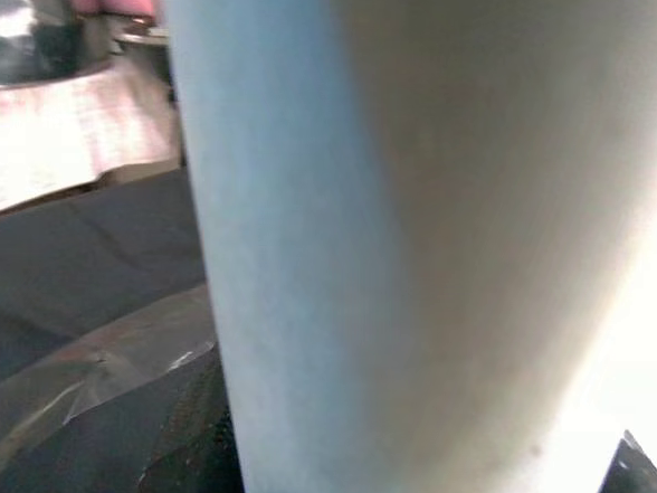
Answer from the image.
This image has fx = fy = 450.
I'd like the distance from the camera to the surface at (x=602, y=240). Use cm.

5.6

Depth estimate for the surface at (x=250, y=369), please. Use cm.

6.8

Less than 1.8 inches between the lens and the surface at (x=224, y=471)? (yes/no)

no

